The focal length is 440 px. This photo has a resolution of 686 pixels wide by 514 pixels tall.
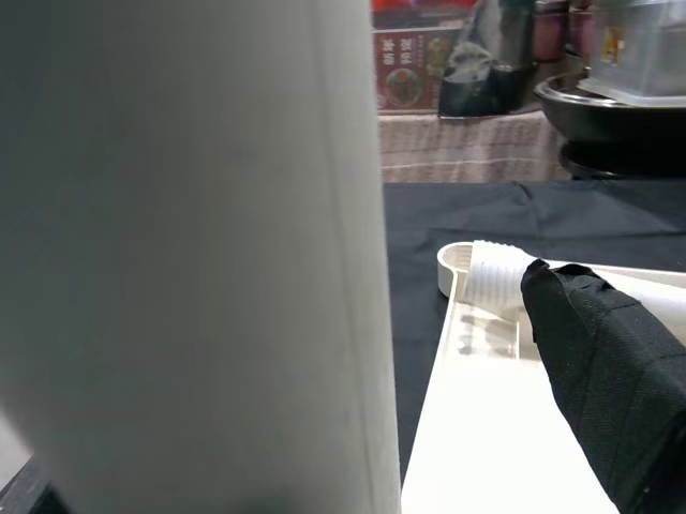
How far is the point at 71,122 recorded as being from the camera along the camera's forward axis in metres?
0.04

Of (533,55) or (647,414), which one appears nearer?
(647,414)

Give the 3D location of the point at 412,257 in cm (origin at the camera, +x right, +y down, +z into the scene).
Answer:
(7.1, 0.8, 45.0)

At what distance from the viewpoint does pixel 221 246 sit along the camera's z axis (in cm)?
4.8

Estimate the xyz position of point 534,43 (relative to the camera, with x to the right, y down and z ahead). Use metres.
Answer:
(0.412, -0.445, 0.932)

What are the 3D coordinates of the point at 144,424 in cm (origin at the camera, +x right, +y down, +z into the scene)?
(-2.5, 2.2, 5.4)

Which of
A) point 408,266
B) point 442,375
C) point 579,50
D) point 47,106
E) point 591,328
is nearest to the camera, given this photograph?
point 47,106

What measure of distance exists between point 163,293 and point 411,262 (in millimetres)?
405

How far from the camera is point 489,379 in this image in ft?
0.90

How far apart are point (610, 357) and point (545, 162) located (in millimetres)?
1019

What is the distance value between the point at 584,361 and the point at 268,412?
0.06 metres

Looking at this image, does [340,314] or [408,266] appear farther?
[408,266]

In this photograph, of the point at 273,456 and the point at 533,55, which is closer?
the point at 273,456

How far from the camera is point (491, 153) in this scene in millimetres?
990

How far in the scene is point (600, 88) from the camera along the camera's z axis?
0.71m

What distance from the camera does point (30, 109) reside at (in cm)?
4.2

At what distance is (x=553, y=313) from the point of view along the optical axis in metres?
0.09

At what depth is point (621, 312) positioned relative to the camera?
73mm

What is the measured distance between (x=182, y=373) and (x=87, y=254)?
1.7cm

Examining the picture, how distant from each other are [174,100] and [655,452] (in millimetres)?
76

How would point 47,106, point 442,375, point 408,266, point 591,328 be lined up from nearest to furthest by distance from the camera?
point 47,106 < point 591,328 < point 442,375 < point 408,266

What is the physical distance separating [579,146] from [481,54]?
326 mm

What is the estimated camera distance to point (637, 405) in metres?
0.06
